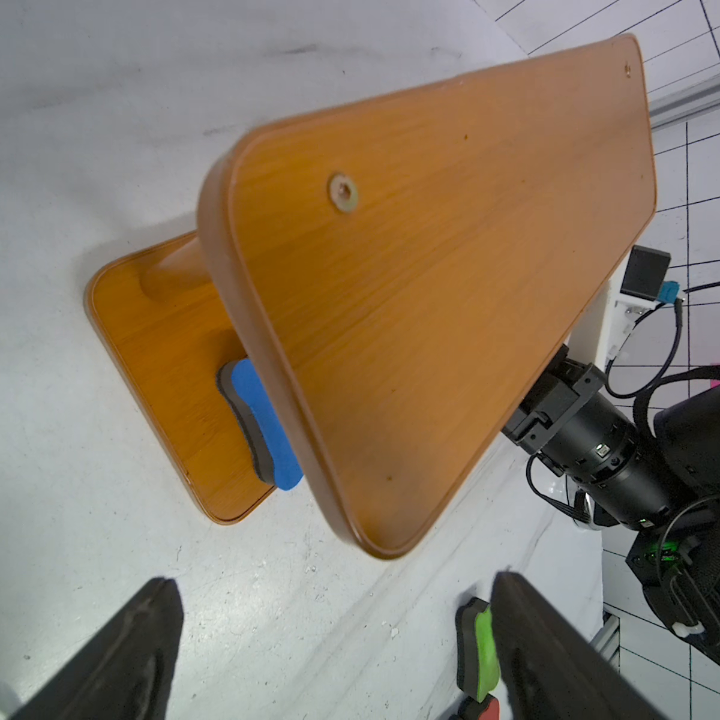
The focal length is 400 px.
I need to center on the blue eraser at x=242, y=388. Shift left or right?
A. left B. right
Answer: A.
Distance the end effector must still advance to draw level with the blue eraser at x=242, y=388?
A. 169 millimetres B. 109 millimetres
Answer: B.
